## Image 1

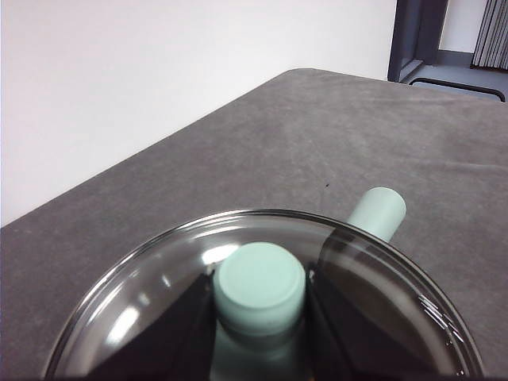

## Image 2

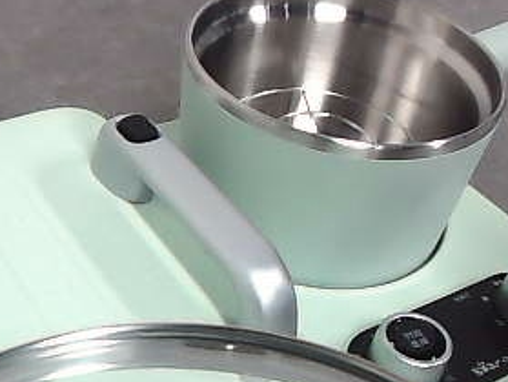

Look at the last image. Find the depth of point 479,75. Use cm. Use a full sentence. The image puts point 479,75 at a depth of 45.4 centimeters.
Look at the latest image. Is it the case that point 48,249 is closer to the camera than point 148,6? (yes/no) Yes.
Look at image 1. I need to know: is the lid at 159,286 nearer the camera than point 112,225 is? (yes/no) Yes.
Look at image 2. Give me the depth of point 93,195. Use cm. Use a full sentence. In camera coordinates, point 93,195 has a depth of 39.5 centimeters.
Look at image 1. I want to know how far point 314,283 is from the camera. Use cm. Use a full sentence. The depth of point 314,283 is 10.3 centimeters.
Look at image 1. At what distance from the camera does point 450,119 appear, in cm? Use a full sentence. From the look of it, point 450,119 is 58.0 centimeters from the camera.
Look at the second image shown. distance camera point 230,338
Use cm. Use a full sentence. The camera is separated from point 230,338 by 19.0 centimeters.
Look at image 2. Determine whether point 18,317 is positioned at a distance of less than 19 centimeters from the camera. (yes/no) No.
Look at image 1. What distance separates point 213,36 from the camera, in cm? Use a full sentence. Point 213,36 lies at roughly 60.0 centimeters from the camera.
